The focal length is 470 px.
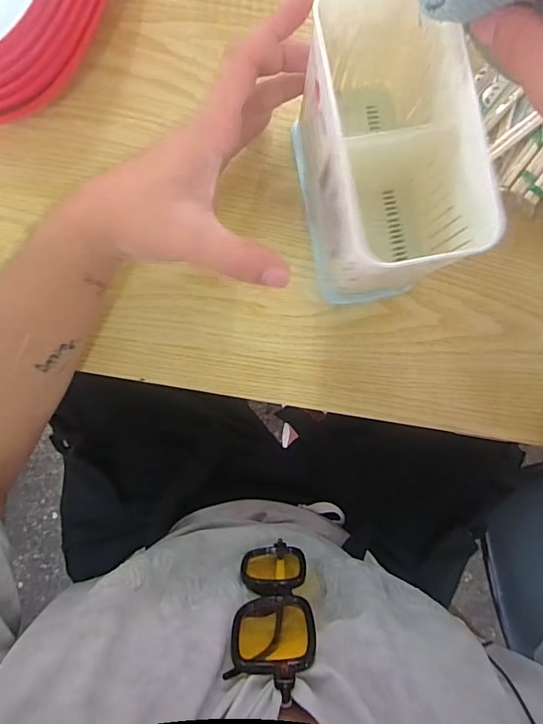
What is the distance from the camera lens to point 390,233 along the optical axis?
33.9 cm

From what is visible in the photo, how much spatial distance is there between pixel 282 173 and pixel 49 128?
7.09 inches

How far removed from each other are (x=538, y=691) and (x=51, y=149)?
0.470m

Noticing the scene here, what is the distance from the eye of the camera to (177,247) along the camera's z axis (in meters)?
0.254

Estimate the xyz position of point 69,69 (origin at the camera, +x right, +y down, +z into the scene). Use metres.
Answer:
(-0.143, -0.207, 0.332)

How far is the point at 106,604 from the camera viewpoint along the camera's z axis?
0.860 ft

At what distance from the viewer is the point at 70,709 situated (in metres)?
0.208

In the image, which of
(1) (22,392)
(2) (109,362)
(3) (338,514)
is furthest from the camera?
(3) (338,514)

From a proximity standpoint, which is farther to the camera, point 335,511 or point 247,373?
point 335,511

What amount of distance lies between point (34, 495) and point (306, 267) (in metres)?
0.994

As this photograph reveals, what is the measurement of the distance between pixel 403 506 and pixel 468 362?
10.64 inches

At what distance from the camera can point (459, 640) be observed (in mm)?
266

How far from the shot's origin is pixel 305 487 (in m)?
0.583

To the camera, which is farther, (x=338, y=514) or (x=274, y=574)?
(x=338, y=514)

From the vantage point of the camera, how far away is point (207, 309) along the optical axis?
1.167ft

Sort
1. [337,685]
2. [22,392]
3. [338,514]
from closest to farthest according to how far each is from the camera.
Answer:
1. [337,685]
2. [22,392]
3. [338,514]

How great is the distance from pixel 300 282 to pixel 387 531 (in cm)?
35.5

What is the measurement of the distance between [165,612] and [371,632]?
0.394 feet

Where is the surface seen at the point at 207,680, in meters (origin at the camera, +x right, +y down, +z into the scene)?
(-0.032, 0.157, 0.231)

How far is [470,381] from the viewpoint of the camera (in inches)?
14.38

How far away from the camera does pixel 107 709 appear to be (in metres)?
0.210

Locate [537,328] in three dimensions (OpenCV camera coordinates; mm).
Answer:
(209, -27, 370)

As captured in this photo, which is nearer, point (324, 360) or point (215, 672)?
point (215, 672)
